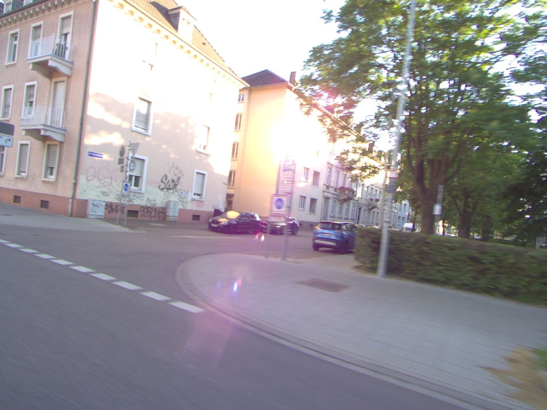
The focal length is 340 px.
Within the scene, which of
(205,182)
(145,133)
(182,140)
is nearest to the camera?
(145,133)

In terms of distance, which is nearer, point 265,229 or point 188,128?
point 188,128

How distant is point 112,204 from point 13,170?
737 cm

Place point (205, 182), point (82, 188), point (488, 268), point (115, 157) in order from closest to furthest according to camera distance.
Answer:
point (488, 268)
point (82, 188)
point (115, 157)
point (205, 182)

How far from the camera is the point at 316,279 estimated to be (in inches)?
332

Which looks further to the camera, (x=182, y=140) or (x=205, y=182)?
(x=205, y=182)

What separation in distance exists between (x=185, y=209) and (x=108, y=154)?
6739mm

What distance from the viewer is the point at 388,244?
9.43m

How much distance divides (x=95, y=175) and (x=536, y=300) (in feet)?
61.0

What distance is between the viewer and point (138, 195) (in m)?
20.0

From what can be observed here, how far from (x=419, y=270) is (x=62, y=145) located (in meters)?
18.0

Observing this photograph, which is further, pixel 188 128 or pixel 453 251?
pixel 188 128

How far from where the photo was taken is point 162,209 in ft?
71.2

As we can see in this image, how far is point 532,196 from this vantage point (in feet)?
55.3

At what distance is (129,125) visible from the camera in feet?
62.7

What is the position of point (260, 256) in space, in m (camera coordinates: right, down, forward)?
(-0.49, 1.82, 12.32)

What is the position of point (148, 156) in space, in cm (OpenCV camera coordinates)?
(-762, -282, 2039)

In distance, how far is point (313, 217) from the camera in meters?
38.6

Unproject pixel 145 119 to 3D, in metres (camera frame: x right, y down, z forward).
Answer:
(-7.69, -4.91, 20.16)

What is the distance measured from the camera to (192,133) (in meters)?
23.5

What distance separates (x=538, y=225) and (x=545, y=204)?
13.2 feet

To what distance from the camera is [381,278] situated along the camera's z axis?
9340 mm

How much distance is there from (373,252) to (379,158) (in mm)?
14355
